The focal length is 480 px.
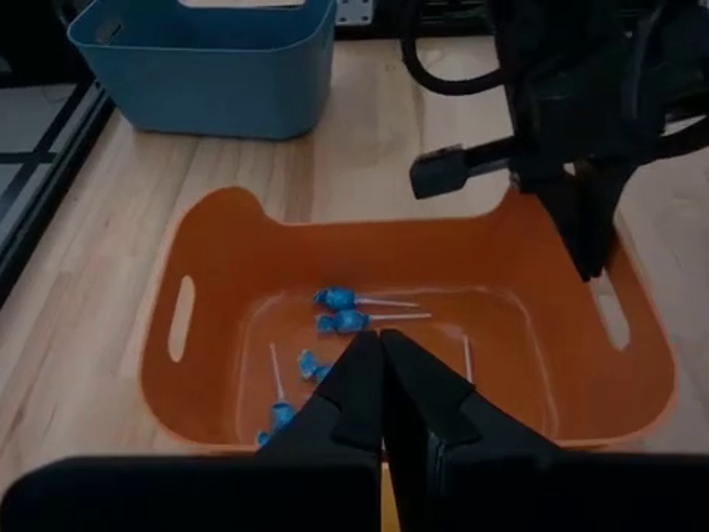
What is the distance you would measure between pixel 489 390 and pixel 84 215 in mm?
428

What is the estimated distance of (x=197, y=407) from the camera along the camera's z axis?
12.20 inches

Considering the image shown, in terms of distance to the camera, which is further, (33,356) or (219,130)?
(219,130)

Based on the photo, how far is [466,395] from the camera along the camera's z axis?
0.242 ft

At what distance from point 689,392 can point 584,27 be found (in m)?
0.272

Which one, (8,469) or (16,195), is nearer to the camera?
(8,469)

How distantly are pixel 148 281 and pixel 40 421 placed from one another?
142 millimetres

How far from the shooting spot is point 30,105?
2.077 meters

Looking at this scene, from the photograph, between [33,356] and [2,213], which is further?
[2,213]

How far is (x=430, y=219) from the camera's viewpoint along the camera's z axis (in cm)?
36.1

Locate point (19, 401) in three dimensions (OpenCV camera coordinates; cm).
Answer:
(-26.5, 10.7, 36.0)

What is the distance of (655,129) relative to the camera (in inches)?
8.54

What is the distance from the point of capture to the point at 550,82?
0.226 meters

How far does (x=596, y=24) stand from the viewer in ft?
0.780

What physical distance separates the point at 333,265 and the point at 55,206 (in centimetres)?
32.3

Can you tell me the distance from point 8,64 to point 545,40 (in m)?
2.661

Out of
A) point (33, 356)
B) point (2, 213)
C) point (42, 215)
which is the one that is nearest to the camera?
point (33, 356)

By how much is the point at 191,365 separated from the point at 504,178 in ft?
1.168

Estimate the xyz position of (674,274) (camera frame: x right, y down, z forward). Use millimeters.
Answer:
(272, 7, 419)

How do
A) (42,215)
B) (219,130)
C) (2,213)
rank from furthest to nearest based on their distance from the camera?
1. (2,213)
2. (219,130)
3. (42,215)

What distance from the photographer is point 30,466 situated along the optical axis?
330 millimetres

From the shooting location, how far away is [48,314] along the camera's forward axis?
1.344 ft

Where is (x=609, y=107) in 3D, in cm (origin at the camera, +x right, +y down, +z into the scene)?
(11.1, -6.9, 21.4)
